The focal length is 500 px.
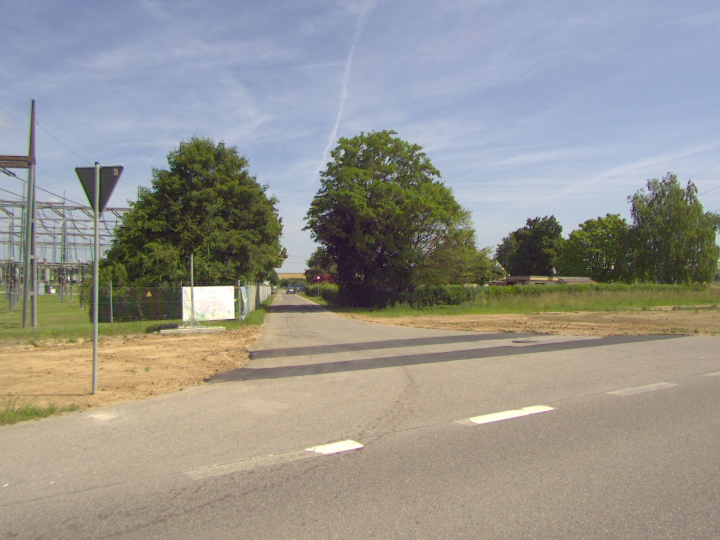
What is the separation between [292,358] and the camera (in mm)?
11309

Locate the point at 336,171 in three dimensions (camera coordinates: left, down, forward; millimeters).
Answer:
(1940, -7538, 40142)

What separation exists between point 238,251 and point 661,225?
63745 mm

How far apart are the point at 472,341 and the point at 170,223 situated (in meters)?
26.2

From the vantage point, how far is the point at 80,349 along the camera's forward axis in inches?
491

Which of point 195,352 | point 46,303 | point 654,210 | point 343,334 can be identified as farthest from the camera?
point 654,210

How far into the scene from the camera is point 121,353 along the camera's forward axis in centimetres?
1162

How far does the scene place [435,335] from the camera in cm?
1666

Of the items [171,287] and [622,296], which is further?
[622,296]

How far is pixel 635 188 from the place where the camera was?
76.5m

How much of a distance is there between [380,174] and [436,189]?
14.3 feet

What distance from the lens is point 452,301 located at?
45617 millimetres

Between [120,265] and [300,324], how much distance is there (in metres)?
18.0

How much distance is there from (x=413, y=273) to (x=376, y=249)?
13.9ft

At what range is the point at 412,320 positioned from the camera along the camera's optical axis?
2322 centimetres

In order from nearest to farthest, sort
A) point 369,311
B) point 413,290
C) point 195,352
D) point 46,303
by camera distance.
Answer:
point 195,352, point 369,311, point 413,290, point 46,303

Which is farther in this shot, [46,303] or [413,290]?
[46,303]

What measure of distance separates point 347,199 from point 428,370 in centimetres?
2805

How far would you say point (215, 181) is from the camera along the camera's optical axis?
3528 cm

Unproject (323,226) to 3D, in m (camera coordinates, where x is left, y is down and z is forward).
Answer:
(3.16, -3.51, 41.96)

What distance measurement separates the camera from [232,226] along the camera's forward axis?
3408cm

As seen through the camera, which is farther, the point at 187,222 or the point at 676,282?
the point at 676,282

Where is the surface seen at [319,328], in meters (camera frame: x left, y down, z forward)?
(1.59, 2.16, 19.21)
